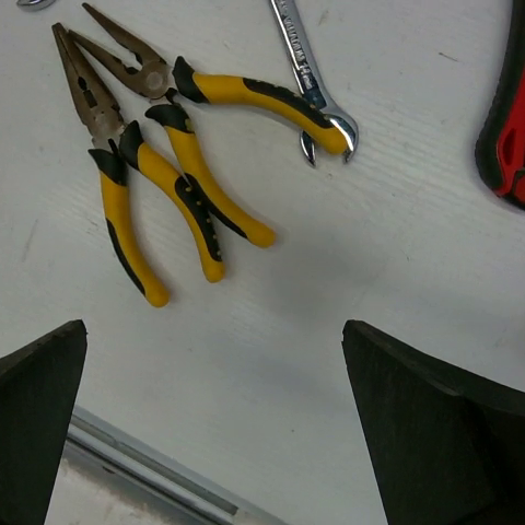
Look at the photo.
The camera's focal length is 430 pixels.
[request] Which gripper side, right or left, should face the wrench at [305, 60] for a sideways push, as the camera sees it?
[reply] right
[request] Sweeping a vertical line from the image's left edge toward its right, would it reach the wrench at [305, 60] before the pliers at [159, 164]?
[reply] no
